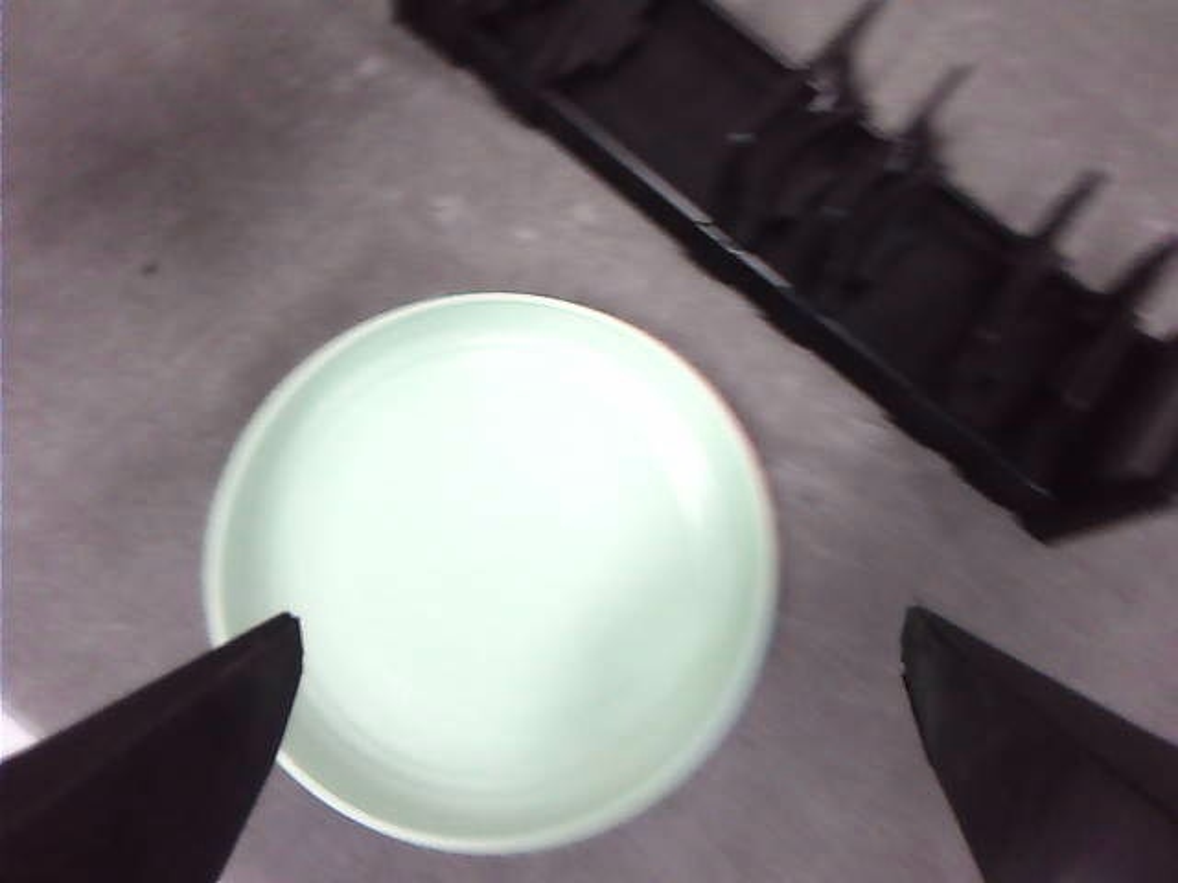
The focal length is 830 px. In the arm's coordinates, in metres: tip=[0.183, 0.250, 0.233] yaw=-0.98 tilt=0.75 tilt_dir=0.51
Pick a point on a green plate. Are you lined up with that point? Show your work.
Green plate: at (488, 571)
Where the gripper would land if it went straight down: (556, 713)
Offset right in the image ≈ -0.029 m
Offset up in the image ≈ 0.052 m
Image right, in the arm's axes = (cos(yaw), sin(yaw)) = (cos(-0.98), sin(-0.98)) = (0.557, -0.830)
Image up, in the arm's axes = (-sin(yaw), cos(yaw)) = (0.830, 0.557)
Move = offset right · image right + offset up · image up = -0.029 · (0.557, -0.830) + 0.052 · (0.830, 0.557) = (0.027, 0.053) m
New position = tip + move = (0.183, 0.250) + (0.027, 0.053) = (0.210, 0.303) m
Length of the move = √(0.027² + 0.053²) = 0.059 m
Lined up (within 0.02 m)? 0.059 ≥ 0.02, so no
